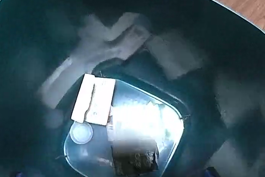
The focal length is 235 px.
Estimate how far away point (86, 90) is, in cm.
36.6
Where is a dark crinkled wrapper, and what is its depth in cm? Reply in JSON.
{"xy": [136, 159], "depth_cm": 37.1}
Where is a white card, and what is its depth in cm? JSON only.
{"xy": [94, 102], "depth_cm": 36.8}
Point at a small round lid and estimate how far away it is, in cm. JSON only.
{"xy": [82, 134], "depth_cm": 39.9}
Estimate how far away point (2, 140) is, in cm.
23.3
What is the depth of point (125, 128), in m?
0.38
